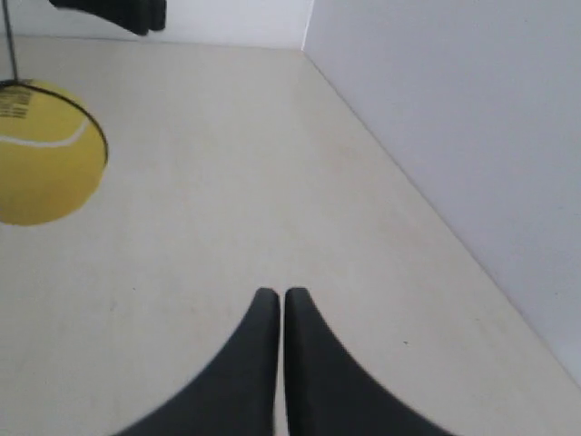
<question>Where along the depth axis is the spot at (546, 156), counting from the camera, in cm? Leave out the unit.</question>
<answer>42.1</answer>
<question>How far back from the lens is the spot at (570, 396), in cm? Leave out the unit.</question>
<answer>39.5</answer>
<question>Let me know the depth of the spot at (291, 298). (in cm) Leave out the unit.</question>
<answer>10.9</answer>
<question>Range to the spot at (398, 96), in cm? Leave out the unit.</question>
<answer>63.5</answer>
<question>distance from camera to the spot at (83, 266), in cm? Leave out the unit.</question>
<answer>40.3</answer>
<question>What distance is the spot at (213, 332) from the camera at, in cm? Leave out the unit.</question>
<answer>37.4</answer>
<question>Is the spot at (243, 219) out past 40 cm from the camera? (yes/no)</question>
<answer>yes</answer>
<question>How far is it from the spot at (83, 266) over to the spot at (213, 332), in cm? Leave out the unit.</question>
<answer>13.4</answer>
